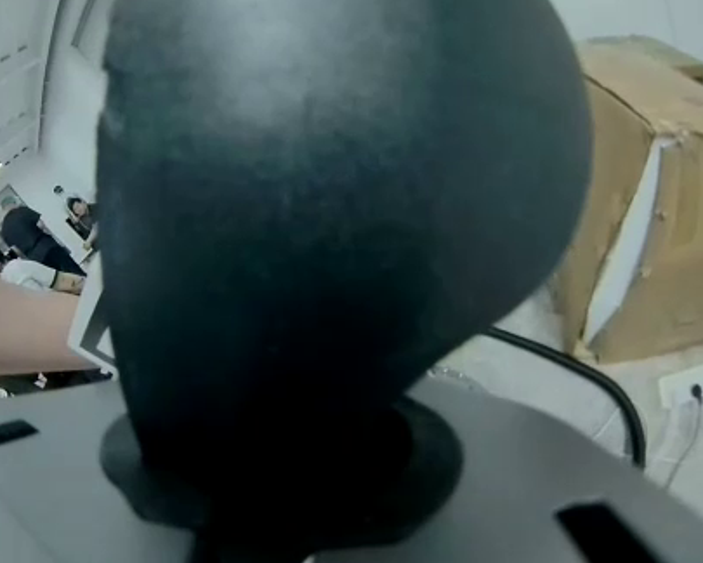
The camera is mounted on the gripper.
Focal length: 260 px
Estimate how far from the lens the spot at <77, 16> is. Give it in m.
0.762

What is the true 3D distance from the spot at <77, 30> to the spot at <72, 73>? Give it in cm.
51.4

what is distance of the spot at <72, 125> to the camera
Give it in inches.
71.9

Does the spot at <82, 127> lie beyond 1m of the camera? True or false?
True

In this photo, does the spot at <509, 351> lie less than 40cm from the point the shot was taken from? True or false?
False

